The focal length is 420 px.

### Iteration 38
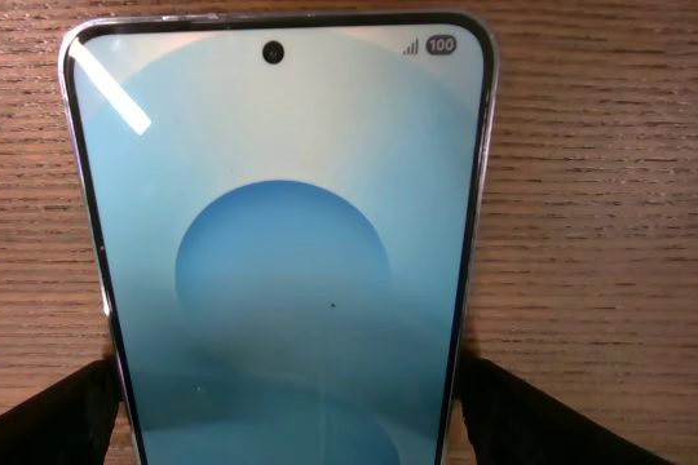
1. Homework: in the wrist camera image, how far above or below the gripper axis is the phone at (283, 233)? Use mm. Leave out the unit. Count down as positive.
-39

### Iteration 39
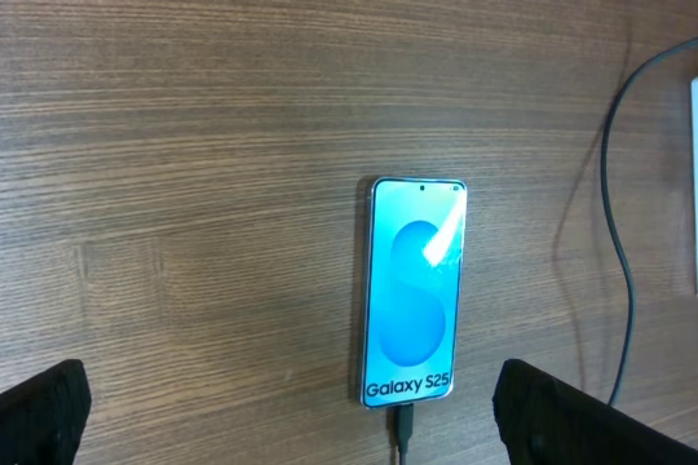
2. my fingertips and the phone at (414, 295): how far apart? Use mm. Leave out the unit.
187
